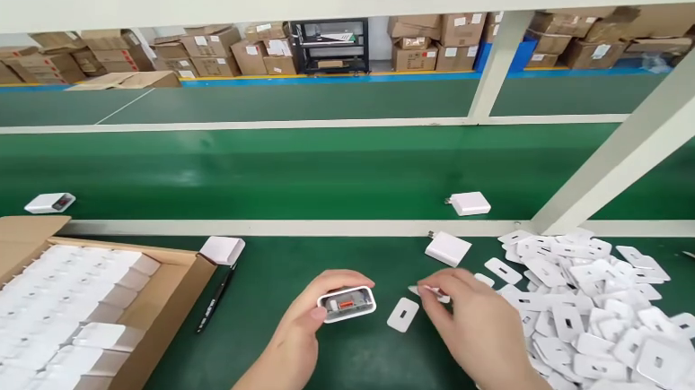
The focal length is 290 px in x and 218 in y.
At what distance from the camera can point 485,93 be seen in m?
0.665

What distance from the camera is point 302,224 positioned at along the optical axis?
0.540 meters

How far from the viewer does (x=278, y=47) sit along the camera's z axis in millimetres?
2734

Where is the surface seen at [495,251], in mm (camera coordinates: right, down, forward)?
(233, 116, 456)

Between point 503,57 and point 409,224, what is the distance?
51.7 centimetres

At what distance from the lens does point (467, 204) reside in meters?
0.504

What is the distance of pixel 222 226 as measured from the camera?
0.544 m

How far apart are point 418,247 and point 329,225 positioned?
6.48 inches

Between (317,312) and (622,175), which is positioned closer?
(317,312)

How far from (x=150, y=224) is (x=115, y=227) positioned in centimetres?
7.0

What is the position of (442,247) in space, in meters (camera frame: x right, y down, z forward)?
(0.145, 0.104, 0.441)

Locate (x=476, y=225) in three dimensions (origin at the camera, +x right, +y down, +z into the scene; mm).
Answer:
(222, 69, 492)

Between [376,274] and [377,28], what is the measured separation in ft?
10.354

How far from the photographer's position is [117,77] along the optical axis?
1.375 metres

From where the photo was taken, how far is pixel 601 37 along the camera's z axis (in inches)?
100.58

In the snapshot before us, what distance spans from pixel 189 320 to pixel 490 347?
37.5cm

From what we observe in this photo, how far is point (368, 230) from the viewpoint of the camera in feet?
1.653

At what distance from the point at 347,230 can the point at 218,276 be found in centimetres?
22.2

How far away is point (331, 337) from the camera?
39.7 centimetres
